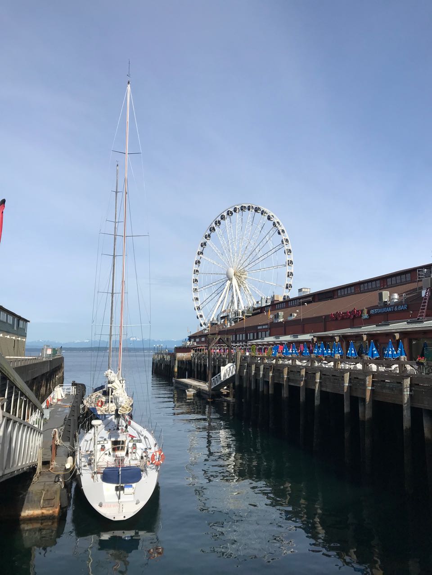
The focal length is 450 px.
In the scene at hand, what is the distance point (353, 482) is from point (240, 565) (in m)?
8.69

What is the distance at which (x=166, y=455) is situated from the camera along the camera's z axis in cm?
2741

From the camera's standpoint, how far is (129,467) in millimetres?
16234

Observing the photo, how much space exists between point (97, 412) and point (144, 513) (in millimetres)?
10236

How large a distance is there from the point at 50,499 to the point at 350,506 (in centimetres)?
1151

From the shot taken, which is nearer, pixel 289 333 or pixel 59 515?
pixel 59 515

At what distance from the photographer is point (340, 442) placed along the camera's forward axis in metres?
27.2

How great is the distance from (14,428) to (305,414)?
63.9 feet

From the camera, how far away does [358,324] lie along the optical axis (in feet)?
138

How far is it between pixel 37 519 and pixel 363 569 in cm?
1108

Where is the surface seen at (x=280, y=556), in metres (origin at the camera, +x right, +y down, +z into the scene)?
(2.03, 8.49, 14.07)

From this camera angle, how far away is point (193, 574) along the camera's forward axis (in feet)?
43.0

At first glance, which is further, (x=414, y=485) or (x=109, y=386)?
(x=109, y=386)

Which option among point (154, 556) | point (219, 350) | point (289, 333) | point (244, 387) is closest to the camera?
point (154, 556)

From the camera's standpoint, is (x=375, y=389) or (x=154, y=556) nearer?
(x=154, y=556)

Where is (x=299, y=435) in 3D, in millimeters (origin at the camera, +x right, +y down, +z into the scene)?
(5664, 10146, 30484)

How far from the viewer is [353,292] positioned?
53375mm

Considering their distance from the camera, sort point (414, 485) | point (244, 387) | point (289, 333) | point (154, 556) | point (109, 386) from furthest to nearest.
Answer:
point (289, 333) > point (244, 387) > point (109, 386) > point (414, 485) > point (154, 556)

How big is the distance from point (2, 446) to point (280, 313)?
176ft

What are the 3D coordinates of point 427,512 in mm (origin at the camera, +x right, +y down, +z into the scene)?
(7668, 8191, 16219)

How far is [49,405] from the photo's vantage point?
35.2 meters

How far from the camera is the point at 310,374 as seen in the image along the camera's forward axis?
27531mm

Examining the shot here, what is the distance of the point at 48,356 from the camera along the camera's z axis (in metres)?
61.5
